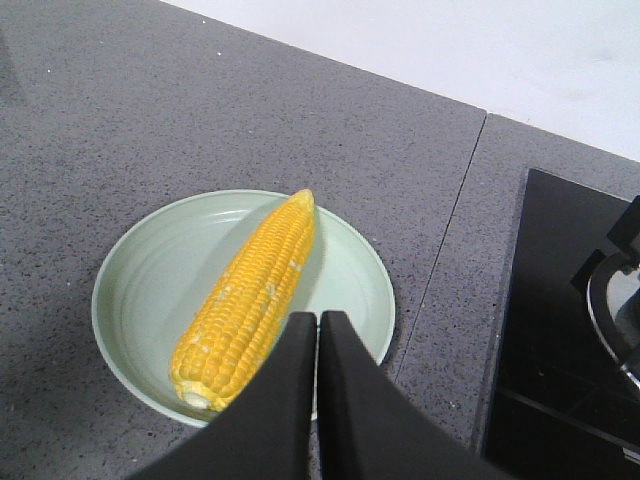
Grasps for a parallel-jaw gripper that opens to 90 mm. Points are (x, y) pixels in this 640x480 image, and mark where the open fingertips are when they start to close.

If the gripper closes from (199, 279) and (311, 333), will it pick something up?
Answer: Yes

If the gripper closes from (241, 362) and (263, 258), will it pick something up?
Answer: No

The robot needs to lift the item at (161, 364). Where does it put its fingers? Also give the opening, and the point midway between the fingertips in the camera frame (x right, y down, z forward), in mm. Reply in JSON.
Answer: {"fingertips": [[207, 287], [298, 325]], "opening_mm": 66, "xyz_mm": [-44, 54, 322]}

